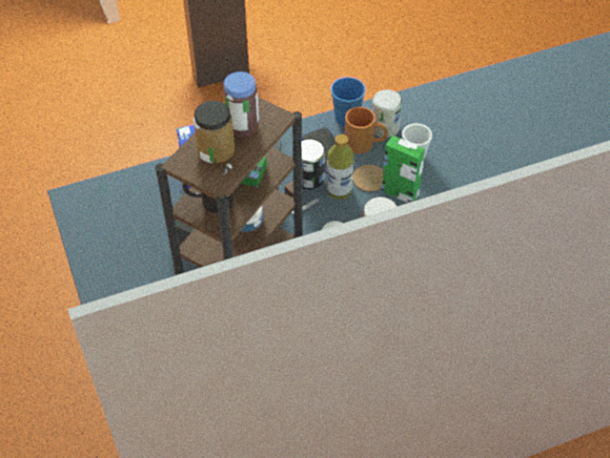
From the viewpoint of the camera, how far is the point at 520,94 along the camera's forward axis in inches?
104.59

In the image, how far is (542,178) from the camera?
1725 millimetres

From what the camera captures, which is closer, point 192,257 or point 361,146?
point 192,257

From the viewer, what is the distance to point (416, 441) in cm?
242.6

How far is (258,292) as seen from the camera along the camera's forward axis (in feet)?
5.444

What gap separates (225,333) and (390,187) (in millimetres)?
834

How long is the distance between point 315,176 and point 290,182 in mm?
66

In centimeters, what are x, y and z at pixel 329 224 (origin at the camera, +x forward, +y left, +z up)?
(235.7, -5.9, 1.0)

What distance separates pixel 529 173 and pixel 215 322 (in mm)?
606

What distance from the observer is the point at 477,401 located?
2.380m

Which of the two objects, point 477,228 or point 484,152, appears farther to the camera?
point 484,152

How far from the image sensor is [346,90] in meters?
2.573

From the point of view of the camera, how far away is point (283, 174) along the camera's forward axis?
2.096 metres

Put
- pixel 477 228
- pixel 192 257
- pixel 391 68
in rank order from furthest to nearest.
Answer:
pixel 391 68 > pixel 192 257 > pixel 477 228

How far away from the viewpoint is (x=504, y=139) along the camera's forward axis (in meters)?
2.554

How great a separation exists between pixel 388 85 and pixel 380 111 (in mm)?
1337

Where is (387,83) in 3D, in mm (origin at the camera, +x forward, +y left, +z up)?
(3794, -322, 567)
